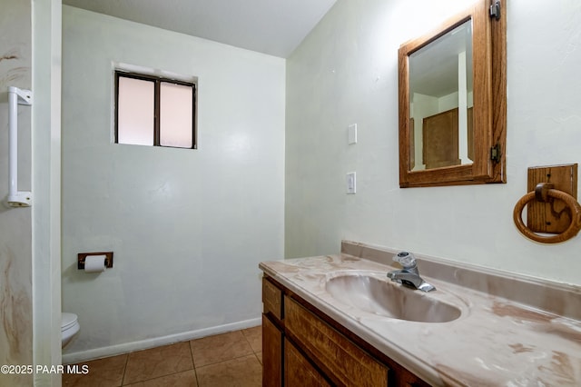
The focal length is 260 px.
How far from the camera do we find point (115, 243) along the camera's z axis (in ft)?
6.51

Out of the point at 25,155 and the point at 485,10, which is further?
the point at 25,155

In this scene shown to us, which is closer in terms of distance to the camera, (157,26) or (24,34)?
(24,34)

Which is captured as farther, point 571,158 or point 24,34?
point 24,34

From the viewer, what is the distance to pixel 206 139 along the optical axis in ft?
7.38

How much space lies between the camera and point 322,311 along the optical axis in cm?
83

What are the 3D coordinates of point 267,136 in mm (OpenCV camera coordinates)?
(-219, -538, 2490)

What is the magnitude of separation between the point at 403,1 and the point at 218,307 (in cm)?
246

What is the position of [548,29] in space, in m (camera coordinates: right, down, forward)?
(0.77, -0.49, 0.78)

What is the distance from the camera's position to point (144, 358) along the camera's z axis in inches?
75.7

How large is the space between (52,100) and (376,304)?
1666 mm

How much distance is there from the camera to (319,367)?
0.86 m

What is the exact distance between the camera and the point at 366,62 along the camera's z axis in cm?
150

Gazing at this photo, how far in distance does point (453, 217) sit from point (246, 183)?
5.69ft

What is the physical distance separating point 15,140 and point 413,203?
65.2 inches

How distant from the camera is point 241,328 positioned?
7.73ft

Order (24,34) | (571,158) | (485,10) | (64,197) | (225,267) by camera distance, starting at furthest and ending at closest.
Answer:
(225,267), (64,197), (24,34), (485,10), (571,158)

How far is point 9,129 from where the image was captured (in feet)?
3.31

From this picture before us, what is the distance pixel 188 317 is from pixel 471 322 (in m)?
2.12

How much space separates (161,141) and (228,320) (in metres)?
1.67

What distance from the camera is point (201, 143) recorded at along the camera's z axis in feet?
7.33

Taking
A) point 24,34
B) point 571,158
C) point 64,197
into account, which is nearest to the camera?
point 571,158

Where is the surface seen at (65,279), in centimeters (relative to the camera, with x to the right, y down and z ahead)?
(-160, 61, 187)
